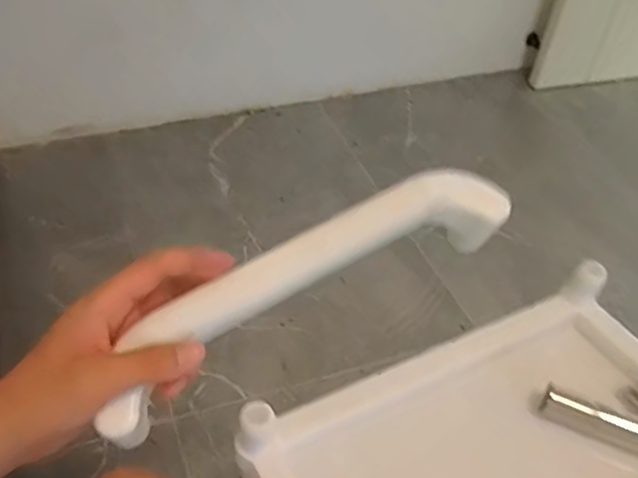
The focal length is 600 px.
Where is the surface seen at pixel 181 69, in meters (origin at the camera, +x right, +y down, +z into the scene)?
(-0.361, -0.436, 1.589)

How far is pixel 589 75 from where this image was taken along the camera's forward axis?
1.871 m

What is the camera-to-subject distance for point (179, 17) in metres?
1.475

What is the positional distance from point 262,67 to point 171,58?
0.263 metres

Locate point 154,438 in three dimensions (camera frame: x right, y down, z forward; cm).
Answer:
(-30.9, 37.4, 108.4)

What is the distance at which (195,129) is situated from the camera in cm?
169.6

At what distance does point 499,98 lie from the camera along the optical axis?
5.668ft

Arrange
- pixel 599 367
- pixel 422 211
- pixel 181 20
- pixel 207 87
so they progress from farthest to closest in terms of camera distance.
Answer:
pixel 207 87 > pixel 181 20 > pixel 599 367 > pixel 422 211

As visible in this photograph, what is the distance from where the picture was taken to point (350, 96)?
1.880 meters

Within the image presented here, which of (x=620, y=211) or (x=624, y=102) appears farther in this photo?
(x=624, y=102)

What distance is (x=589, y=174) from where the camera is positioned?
159.2 cm

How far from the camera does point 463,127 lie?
5.481ft

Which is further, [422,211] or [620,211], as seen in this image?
[620,211]

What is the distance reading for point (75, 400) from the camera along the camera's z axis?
302 mm

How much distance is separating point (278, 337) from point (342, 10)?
91.8 cm

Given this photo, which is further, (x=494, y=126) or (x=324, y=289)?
(x=494, y=126)

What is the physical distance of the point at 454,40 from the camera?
187.6 centimetres

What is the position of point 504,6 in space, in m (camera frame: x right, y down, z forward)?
(0.533, -0.668, 1.849)

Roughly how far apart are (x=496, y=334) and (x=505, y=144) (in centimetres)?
128.0

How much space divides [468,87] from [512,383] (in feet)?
4.926

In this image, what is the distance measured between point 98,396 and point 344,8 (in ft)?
5.097

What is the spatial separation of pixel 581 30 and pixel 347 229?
1.689 metres

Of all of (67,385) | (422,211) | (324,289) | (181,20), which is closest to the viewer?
(67,385)
